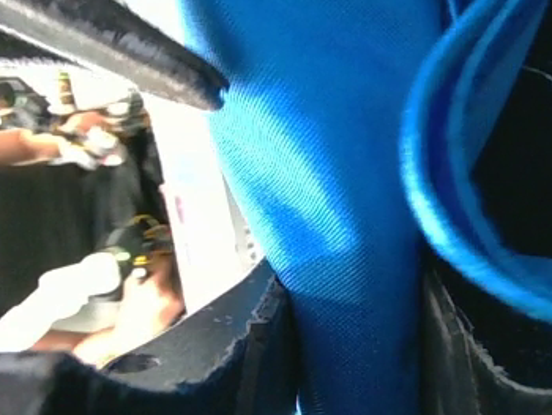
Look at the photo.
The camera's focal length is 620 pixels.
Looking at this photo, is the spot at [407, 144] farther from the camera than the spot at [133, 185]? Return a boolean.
False
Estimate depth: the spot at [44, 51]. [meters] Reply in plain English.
The distance from the camera to the spot at [44, 51] is 0.110 m.
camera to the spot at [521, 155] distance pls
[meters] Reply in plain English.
From the viewpoint of this photo, the spot at [521, 155] is 0.104 m away.
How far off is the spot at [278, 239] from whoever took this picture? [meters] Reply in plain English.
Relative to the camera, the spot at [278, 239] sits at a depth of 0.106 m.
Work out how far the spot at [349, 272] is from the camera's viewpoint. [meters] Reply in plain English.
The range from the camera to the spot at [349, 272] is 0.102 m.
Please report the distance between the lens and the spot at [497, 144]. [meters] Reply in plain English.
The distance from the camera to the spot at [497, 144] is 0.110 m.
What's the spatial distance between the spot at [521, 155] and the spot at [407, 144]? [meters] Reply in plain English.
Measured point to point, the spot at [521, 155] and the spot at [407, 144] are 0.025 m apart.
